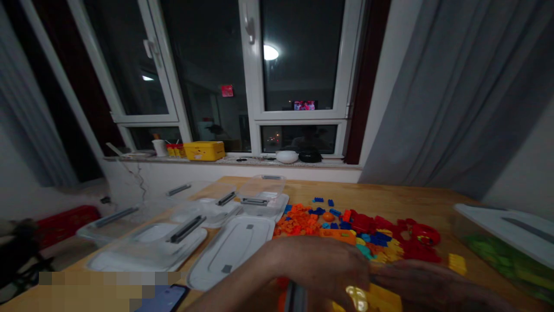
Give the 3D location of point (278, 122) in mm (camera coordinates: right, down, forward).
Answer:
(-15, -305, 926)

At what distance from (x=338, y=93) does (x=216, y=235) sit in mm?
1038

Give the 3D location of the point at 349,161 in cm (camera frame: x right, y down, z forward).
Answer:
(39.8, 3.5, 80.5)

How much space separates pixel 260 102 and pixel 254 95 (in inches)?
2.48

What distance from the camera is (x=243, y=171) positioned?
3.103ft

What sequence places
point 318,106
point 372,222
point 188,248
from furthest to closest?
point 318,106
point 372,222
point 188,248

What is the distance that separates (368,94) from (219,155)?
0.983 meters

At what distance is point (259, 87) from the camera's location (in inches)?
33.51

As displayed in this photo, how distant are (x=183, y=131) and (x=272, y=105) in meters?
0.722

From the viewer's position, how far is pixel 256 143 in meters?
0.991

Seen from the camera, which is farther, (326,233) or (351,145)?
(351,145)

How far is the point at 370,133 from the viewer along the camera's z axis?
28.44 inches

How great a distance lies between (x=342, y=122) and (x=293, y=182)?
578 millimetres

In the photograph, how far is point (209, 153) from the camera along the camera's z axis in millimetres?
913

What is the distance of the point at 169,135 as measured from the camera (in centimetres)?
106.8

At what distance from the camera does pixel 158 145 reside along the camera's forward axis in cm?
103.0

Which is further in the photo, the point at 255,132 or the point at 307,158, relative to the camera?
the point at 255,132

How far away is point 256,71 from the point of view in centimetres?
82.0

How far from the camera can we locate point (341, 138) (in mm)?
878

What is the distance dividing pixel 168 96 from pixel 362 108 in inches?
48.90

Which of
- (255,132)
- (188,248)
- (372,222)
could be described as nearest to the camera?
(188,248)

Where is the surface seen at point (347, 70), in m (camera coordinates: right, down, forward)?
(0.356, -0.619, 0.747)
